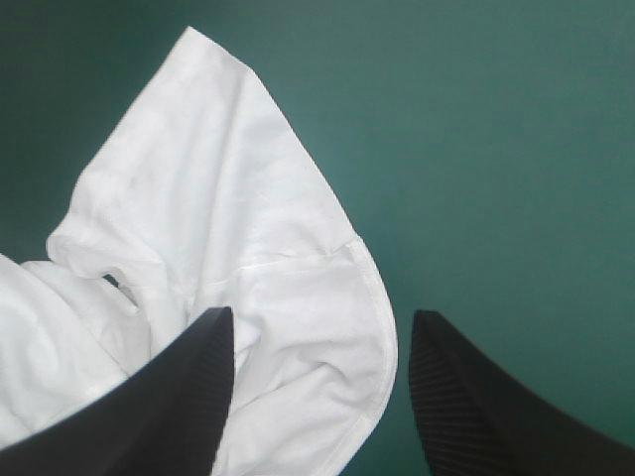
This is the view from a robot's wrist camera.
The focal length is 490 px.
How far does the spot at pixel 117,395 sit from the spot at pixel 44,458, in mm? 19 millimeters
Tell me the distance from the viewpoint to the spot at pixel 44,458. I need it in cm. 6.1 centimeters
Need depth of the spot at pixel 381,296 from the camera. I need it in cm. 31.7 centimeters
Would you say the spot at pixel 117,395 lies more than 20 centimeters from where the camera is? no
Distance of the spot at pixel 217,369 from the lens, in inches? 4.1 inches
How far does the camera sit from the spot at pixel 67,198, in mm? 339 millimeters
